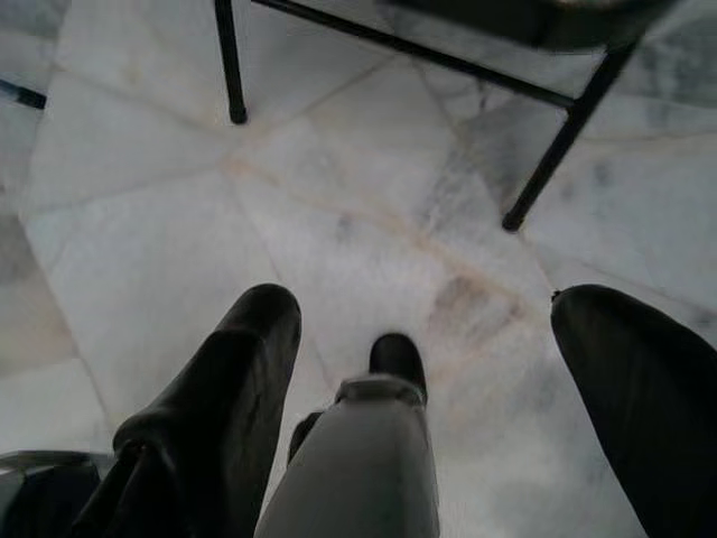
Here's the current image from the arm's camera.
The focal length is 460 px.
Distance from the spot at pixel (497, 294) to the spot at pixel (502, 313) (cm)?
2.6

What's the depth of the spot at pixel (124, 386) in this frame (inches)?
26.1

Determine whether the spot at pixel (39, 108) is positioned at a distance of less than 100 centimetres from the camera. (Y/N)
Y

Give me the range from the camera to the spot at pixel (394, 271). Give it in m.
0.627

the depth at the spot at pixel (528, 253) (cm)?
61.0

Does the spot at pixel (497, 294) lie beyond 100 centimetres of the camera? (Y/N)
N

